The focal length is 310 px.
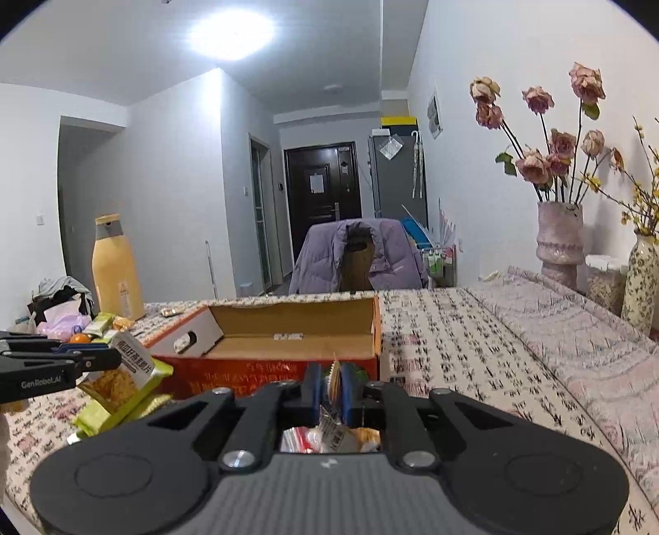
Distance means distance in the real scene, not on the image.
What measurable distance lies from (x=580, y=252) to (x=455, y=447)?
2.492ft

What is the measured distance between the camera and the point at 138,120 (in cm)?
262.0

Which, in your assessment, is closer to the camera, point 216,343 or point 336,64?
point 216,343

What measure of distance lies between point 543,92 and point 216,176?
115.03 inches

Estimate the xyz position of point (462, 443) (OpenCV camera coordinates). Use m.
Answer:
(0.030, 0.034, 0.060)

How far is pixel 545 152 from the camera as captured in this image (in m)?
0.737

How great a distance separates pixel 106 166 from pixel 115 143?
0.307 m

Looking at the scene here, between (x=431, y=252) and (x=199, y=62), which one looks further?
(x=199, y=62)

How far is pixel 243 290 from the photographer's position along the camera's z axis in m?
3.203

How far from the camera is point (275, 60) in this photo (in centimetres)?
253.9

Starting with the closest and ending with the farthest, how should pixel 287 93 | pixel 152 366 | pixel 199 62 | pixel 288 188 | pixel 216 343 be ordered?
pixel 152 366 < pixel 216 343 < pixel 199 62 < pixel 287 93 < pixel 288 188

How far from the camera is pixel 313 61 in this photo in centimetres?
265.7

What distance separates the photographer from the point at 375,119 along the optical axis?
14.083 ft

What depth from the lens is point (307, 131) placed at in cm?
446.9

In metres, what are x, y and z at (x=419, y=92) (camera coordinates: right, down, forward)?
(0.878, -2.019, 2.443)

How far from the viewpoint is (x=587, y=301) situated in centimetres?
45.8

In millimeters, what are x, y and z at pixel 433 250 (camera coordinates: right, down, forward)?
(714, -324, 2038)

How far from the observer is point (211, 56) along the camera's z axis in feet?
7.085

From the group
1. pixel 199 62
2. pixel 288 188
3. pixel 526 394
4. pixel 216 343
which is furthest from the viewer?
pixel 288 188

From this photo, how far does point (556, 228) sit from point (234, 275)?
9.481 ft

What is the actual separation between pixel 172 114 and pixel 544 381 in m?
3.675

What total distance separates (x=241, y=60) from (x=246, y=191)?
5.142 ft

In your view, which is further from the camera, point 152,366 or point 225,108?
point 225,108
